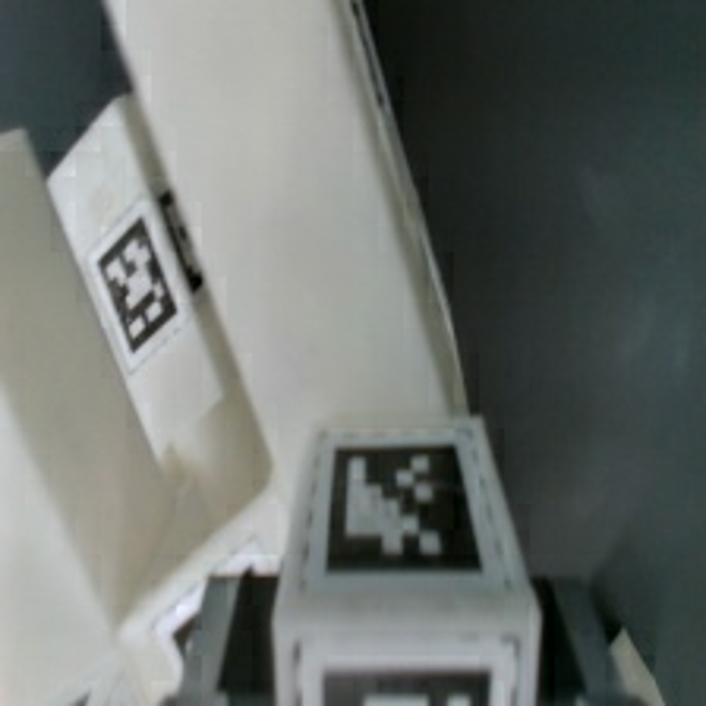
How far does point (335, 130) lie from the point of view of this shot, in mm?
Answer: 96 mm.
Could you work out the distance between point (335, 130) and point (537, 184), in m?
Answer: 0.105 m.
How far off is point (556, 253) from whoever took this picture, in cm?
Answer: 18.0 cm.
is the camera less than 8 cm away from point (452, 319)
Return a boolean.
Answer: False
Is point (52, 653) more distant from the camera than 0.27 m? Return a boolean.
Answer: False
